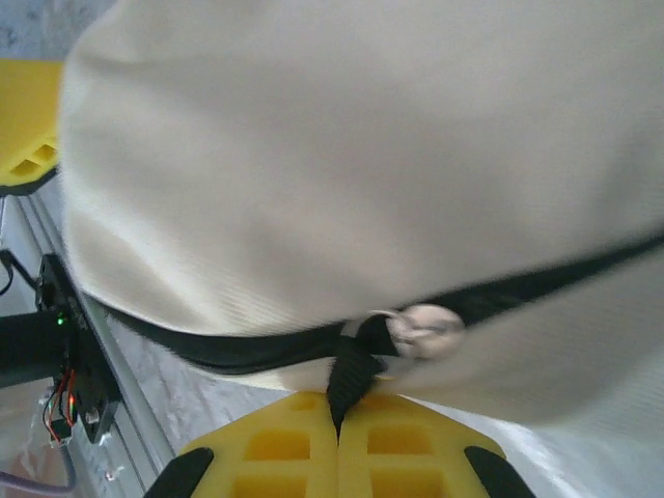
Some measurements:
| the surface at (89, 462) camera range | 378 millimetres |
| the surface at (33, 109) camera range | 171 millimetres |
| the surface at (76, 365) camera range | 370 millimetres |
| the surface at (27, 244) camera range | 495 millimetres |
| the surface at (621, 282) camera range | 95 millimetres |
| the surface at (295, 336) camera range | 93 millimetres |
